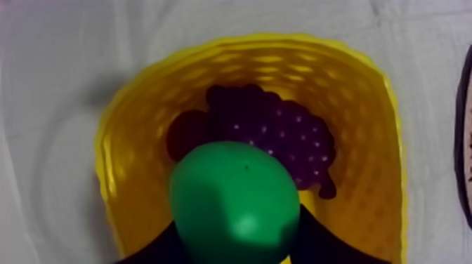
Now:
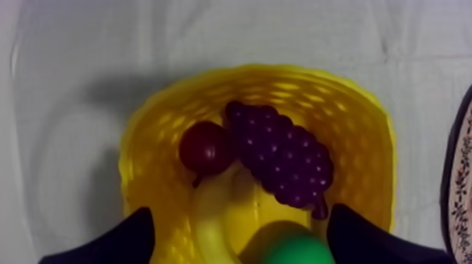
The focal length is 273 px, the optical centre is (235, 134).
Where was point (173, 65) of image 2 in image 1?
[152, 57]
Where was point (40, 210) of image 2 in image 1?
[44, 223]
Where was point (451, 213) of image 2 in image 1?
[468, 179]
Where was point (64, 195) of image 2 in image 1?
[64, 205]
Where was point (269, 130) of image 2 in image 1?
[257, 110]
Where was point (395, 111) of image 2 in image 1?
[395, 75]
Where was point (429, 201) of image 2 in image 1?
[443, 170]
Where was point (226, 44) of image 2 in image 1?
[204, 27]
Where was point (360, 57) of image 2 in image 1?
[349, 22]
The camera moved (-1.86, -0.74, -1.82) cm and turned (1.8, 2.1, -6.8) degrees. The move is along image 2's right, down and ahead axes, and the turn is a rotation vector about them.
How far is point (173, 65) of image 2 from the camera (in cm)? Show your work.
Same point in image 1: (152, 57)
Lens distortion: too large to triangulate
Estimated depth ≈ 28.7 cm
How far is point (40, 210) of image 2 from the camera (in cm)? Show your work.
Same point in image 1: (44, 223)
Lens distortion: too large to triangulate
Estimated depth ≈ 32.4 cm
